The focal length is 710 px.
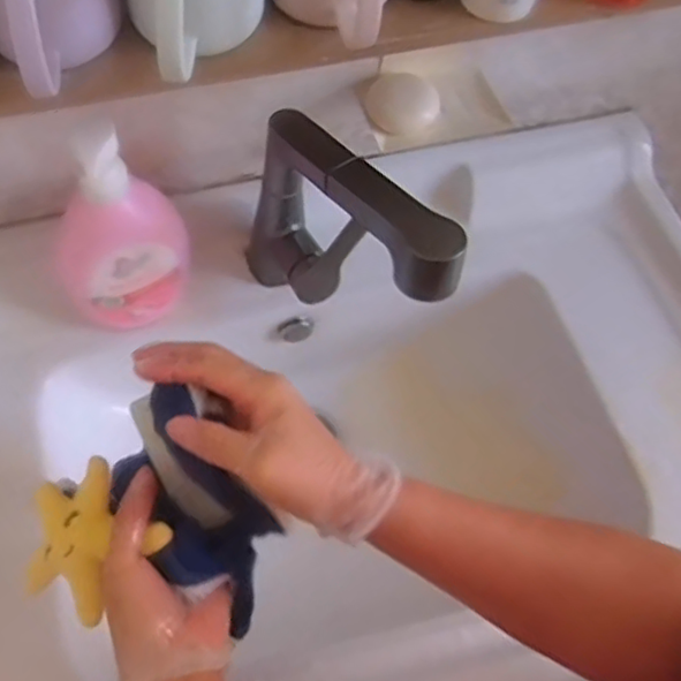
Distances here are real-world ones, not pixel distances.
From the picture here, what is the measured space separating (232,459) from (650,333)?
48.6cm

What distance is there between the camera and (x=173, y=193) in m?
0.667

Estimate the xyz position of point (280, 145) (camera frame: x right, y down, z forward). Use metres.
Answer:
(-0.046, -0.148, 0.527)

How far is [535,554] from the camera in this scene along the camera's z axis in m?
0.398

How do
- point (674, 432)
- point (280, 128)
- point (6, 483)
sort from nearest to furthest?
point (280, 128)
point (6, 483)
point (674, 432)

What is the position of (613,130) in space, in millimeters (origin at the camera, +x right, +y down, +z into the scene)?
(279, -219, 755)

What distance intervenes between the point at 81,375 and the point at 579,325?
0.469m

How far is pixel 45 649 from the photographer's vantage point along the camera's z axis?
550 millimetres

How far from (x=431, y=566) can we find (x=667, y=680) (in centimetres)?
11.7

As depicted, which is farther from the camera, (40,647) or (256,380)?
(40,647)

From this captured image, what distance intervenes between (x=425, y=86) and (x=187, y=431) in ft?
1.224

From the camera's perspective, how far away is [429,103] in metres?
0.596

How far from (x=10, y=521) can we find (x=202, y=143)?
354 mm

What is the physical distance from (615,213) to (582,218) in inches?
1.38

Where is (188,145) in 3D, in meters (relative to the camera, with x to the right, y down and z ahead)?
(-0.135, -0.173, 0.607)

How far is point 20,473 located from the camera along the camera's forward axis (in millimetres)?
589

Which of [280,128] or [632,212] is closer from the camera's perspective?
[280,128]

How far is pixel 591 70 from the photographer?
69.8cm

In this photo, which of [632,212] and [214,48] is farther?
[632,212]

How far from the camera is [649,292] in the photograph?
2.382ft

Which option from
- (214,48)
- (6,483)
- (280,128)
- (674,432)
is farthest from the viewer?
(674,432)

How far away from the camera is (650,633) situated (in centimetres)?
38.2

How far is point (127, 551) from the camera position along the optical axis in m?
0.404
